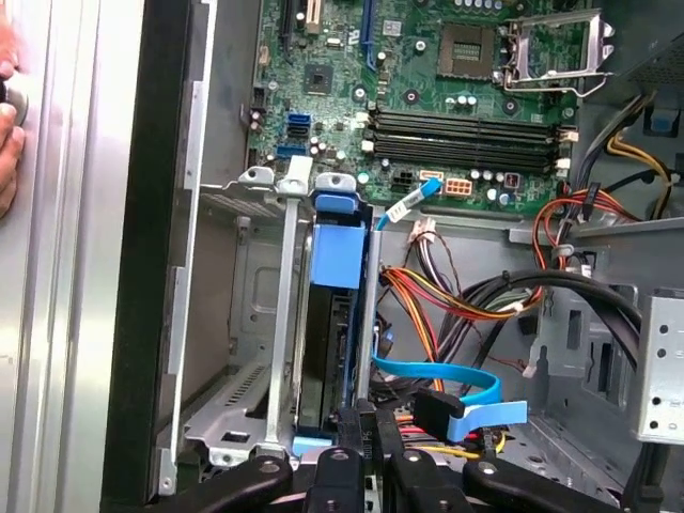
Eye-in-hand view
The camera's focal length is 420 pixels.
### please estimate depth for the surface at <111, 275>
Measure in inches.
Depth: 13.5 in.

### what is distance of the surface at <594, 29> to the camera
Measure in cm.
Roughly 29.2 cm.

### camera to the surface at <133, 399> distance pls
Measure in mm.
Its depth is about 167 mm.

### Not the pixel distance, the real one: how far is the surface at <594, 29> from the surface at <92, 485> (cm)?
That's roughly 52.2 cm.

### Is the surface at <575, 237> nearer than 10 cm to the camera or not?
no

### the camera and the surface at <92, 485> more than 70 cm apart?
no

